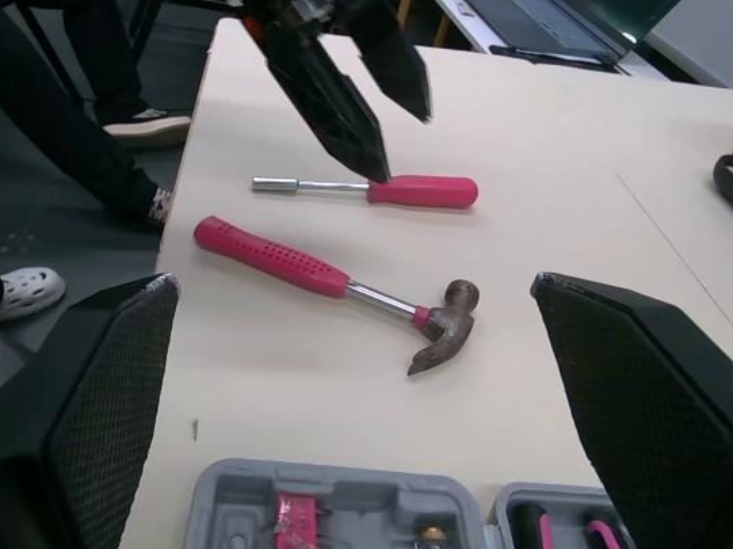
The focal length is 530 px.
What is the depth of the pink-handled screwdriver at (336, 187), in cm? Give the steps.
True span ≈ 17.0 cm
Opposite edges: (252, 184), (477, 193)
Apparent span = √((477 − 252)² + (193 − 184)²) = 225 px
Distance = focal length × true span ÷ apparent span = 530 × 17.0 ÷ 225 = 40.0 cm
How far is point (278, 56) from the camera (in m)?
0.238
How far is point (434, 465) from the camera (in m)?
0.253
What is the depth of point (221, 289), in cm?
32.2
